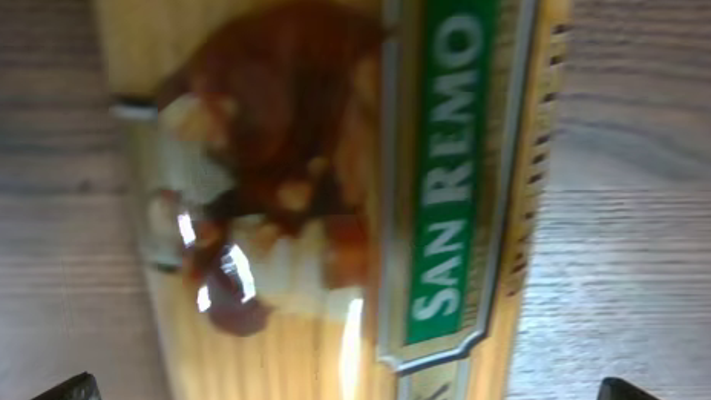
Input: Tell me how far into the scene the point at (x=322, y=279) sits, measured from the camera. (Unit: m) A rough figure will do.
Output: about 0.09 metres
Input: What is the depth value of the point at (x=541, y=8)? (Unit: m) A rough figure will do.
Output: about 0.08 metres
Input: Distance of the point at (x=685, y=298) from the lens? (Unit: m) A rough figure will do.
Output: about 0.14 metres
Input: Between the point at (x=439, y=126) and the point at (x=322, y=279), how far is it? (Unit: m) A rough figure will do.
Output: about 0.03 metres
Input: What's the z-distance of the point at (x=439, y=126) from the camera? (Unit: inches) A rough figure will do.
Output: about 3 inches
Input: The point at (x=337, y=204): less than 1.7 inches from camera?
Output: nope
